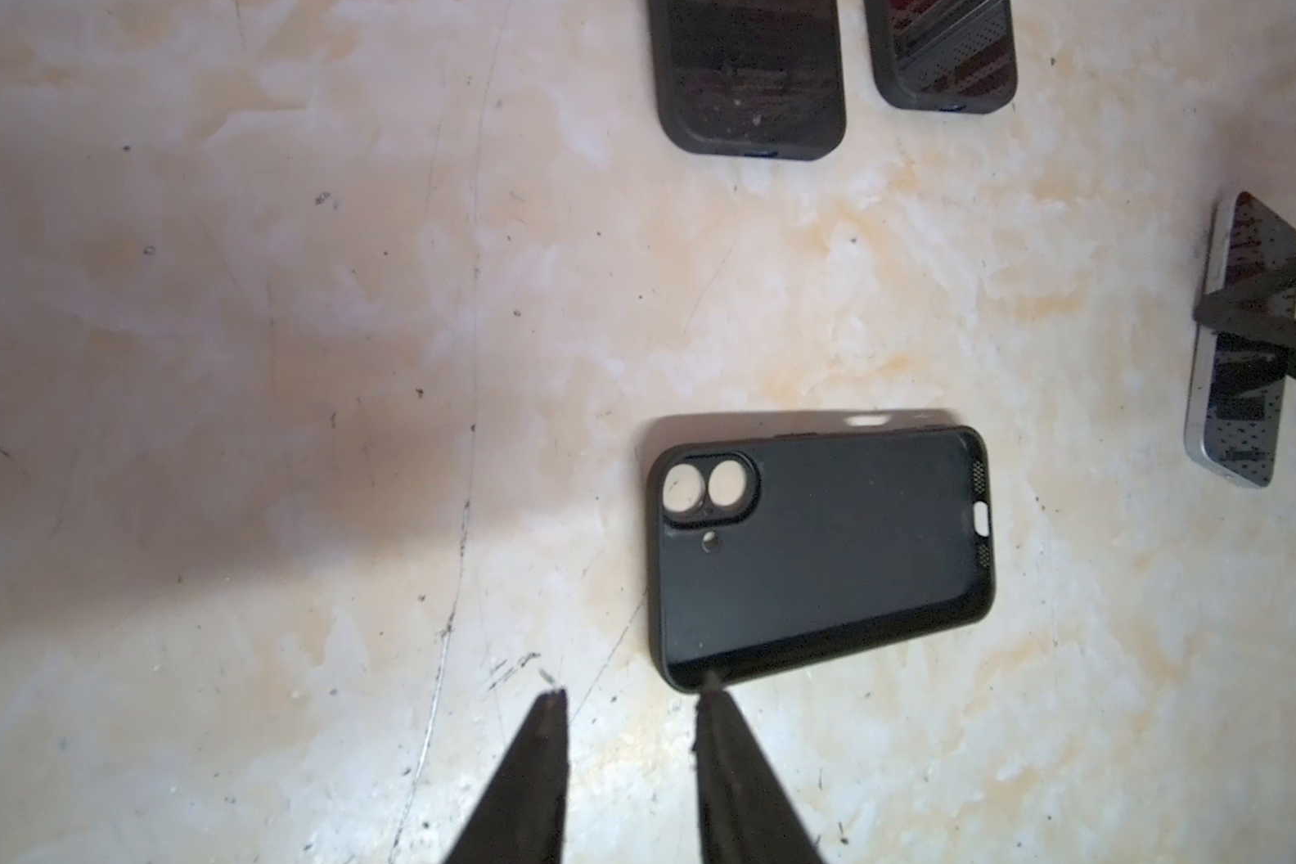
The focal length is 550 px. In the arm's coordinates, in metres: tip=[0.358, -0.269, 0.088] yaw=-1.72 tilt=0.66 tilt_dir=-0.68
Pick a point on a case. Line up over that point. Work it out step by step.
Case: at (821, 545)
Going straight down, the gripper lands at: (529, 617)
Gap right in the image ~ 0.106 m
Gap up in the image ~ 0.014 m
Image right, in the arm's axes = (cos(yaw), sin(yaw)) = (cos(-1.72), sin(-1.72)) = (-0.149, -0.989)
Image up, in the arm's axes = (-sin(yaw), cos(yaw)) = (0.989, -0.149)
Move = gap right * image right + gap up * image up = 0.106 * (-0.149, -0.989) + 0.014 * (0.989, -0.149) = (-0.002, -0.107) m
New position = tip + move = (0.358, -0.269) + (-0.002, -0.107) = (0.356, -0.376) m
Distance to move = sqrt((-0.002)**2 + (-0.107)**2) = 0.107 m
Lined up already (within 0.02 m)? 0.107 >= 0.02, so no
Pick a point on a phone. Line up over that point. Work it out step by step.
Phone: at (1236, 400)
Going straight down, the gripper lands at: (529, 617)
Gap right in the image ~ 0.378 m
Gap up in the image ~ 0.072 m
Image right, in the arm's axes = (cos(yaw), sin(yaw)) = (cos(-1.72), sin(-1.72)) = (-0.149, -0.989)
Image up, in the arm's axes = (-sin(yaw), cos(yaw)) = (0.989, -0.149)
Move = gap right * image right + gap up * image up = 0.378 * (-0.149, -0.989) + 0.072 * (0.989, -0.149) = (0.015, -0.385) m
New position = tip + move = (0.358, -0.269) + (0.015, -0.385) = (0.373, -0.654) m
Distance to move = sqrt(0.015**2 + (-0.385)**2) = 0.385 m
Lined up already (within 0.02 m)? 0.385 >= 0.02, so no
